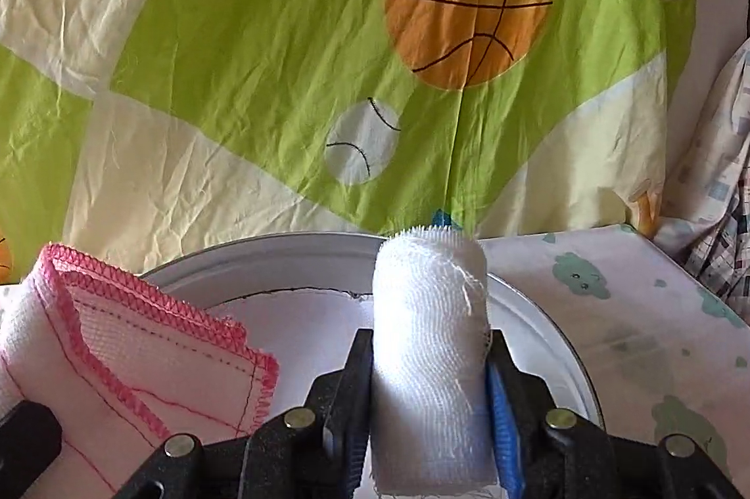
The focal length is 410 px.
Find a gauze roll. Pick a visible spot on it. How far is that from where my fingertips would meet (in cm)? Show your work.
Where the fingertips would meet: pixel (429, 348), depth ~ 12.9 cm
Gauze roll: pixel (430, 423), depth ~ 8.9 cm
Forward = object depth - fingertip depth = 8.9 - 12.9 = -4.0 cm
Right of the fingertips ~ 0.0 cm
Down from the fingertips ~ 0.8 cm
Total distance = sqrt(forward**2 + right**2 + down**2) = sqrt((-4.0)**2 + 0.0**2 + 0.8**2) = 4.1 cm
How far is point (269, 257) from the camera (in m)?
0.252
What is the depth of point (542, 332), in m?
0.184
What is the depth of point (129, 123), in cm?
24.6
